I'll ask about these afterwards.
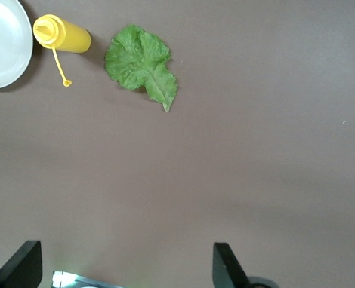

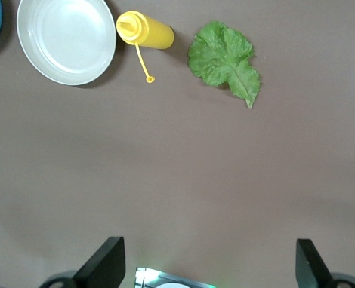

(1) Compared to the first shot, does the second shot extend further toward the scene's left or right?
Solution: left
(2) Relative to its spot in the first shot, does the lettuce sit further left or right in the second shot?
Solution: right
